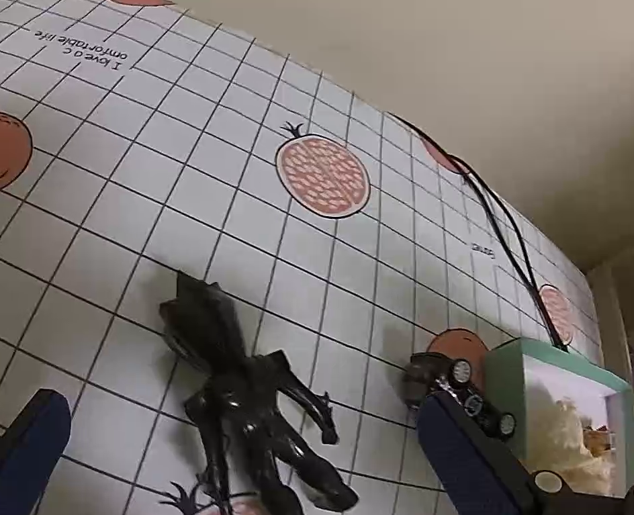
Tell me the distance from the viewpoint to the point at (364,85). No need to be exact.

39 cm

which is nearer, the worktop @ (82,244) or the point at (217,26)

The worktop @ (82,244)

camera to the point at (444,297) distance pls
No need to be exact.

25 cm

